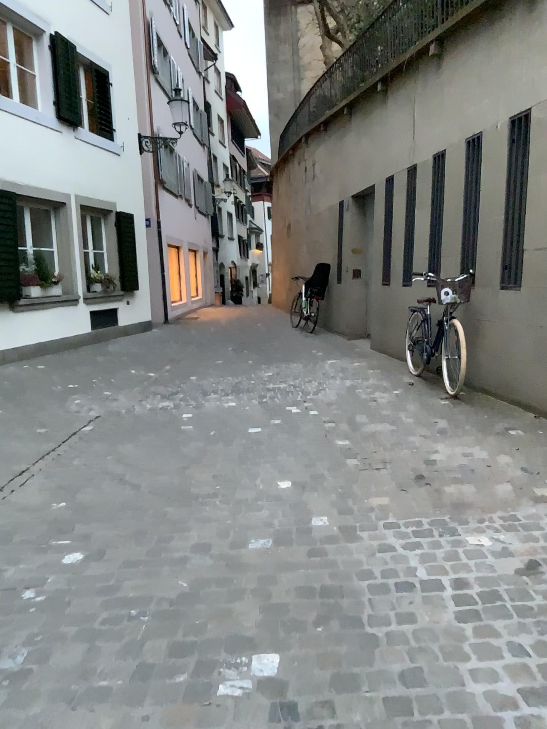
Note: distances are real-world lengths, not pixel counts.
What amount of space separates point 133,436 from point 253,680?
3.03 m

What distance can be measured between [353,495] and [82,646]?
5.31 feet

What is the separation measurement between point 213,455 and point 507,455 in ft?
6.15

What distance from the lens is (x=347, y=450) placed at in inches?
159

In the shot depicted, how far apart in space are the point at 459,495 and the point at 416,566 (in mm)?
793

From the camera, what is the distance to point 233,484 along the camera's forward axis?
11.7 feet

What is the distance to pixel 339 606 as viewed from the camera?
223 cm

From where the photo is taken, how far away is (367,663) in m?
1.91

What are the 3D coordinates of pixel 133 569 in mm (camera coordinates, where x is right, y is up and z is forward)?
(-600, -924, 2629)

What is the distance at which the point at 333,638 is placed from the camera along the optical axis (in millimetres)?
2053

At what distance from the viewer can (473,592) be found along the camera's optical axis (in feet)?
7.37

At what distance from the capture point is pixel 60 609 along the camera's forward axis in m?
2.36

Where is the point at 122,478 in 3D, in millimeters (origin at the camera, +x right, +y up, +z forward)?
(-938, -764, 3797)

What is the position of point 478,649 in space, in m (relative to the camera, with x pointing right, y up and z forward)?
(0.66, -0.93, 1.93)

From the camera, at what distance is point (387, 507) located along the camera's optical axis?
3.08 metres

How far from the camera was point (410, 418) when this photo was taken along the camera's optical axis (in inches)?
183

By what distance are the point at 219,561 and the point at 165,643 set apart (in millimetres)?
588
